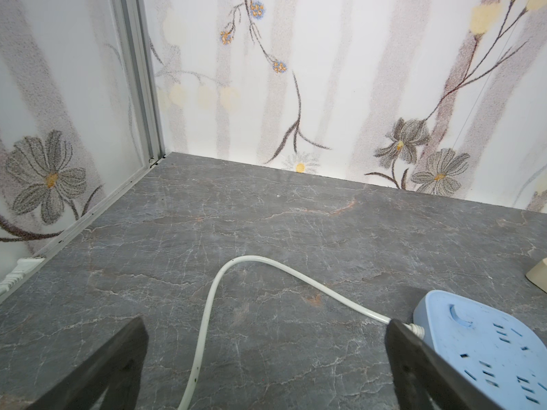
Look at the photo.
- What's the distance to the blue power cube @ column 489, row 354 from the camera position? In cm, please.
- 18.4 cm
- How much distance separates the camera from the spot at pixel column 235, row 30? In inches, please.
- 14.7 in
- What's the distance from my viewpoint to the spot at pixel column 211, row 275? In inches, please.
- 9.5 in
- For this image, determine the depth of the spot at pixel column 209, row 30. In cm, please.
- 37.6 cm
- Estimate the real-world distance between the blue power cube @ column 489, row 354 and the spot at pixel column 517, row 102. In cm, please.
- 42.4 cm
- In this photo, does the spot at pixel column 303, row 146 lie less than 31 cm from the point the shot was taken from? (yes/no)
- No
